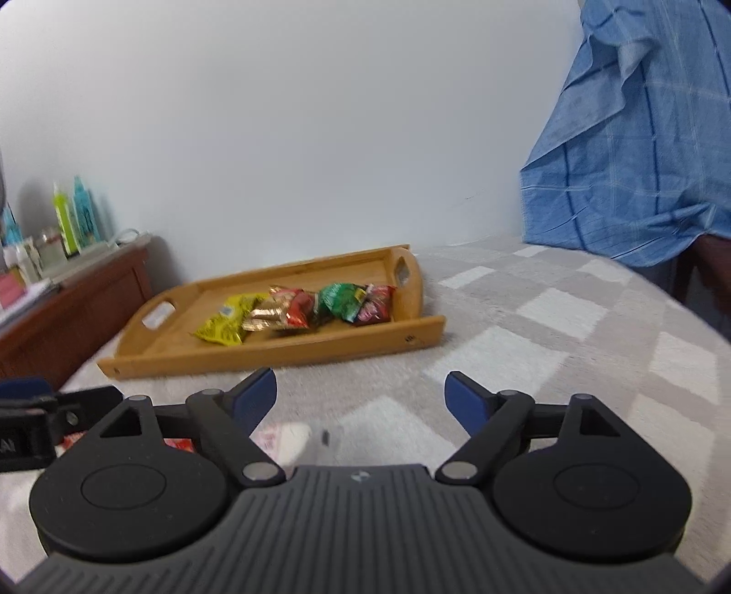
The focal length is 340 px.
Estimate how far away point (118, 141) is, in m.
0.607
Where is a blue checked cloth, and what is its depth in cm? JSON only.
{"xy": [625, 174], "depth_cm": 48.7}
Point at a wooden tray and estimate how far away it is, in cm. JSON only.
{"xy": [158, 343], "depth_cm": 36.8}
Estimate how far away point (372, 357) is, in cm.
29.0
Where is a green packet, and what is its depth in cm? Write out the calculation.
Position in the image: (343, 299)
Opposite edges: (321, 289), (360, 306)
Size in the image = sqrt((360 - 321)^2 + (306 - 289)^2) = 43 px
Physical size: about 4.2 cm
Distance from the camera = focal length * physical size / size in the image = 340 * 4.2 / 43 = 33.2 cm
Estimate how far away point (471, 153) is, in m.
0.593
